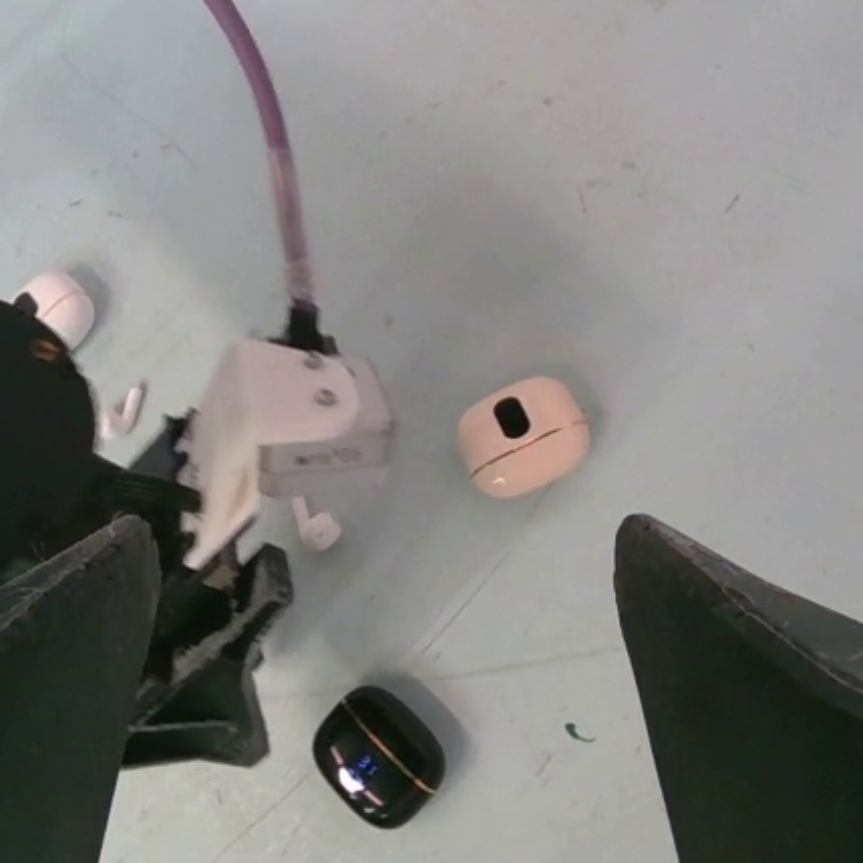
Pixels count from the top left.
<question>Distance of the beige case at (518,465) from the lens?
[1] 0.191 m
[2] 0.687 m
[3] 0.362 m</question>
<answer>3</answer>
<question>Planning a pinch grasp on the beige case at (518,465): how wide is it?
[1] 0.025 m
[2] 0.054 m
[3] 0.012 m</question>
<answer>2</answer>
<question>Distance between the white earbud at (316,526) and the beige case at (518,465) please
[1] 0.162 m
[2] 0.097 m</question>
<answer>2</answer>
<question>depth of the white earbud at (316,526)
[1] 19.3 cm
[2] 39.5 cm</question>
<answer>2</answer>
